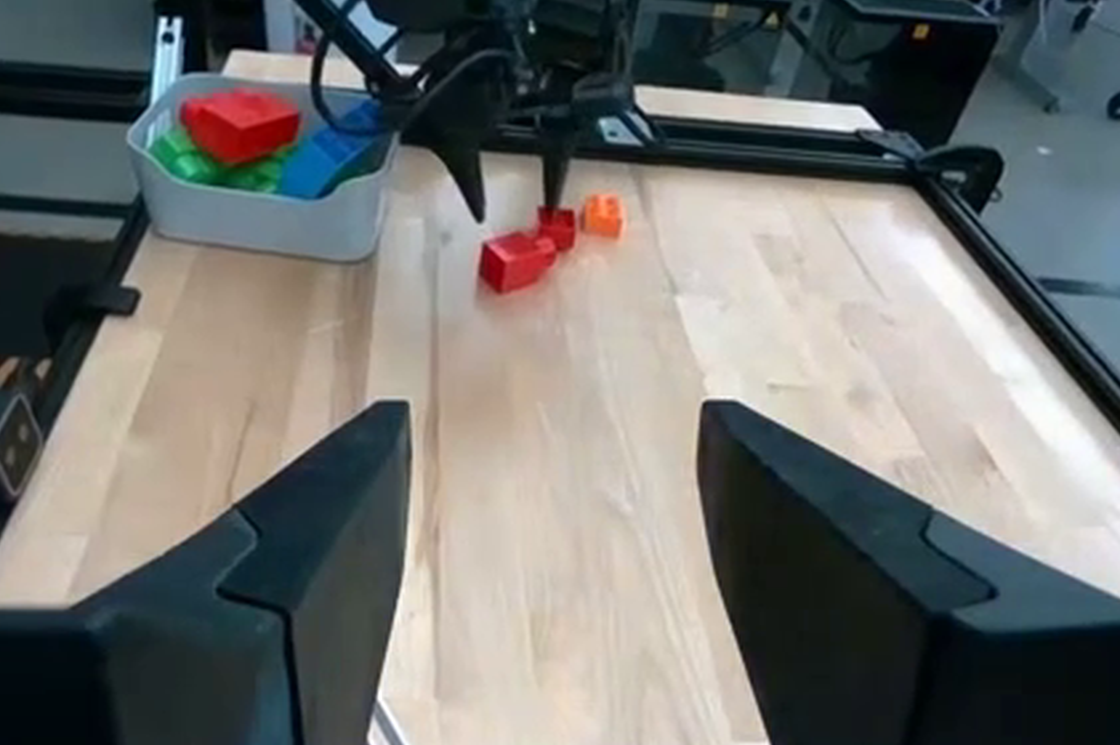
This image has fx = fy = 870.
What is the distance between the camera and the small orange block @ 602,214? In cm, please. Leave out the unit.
73.4

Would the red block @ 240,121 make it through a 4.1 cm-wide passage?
no

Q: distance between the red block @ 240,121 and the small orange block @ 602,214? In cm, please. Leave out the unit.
30.4

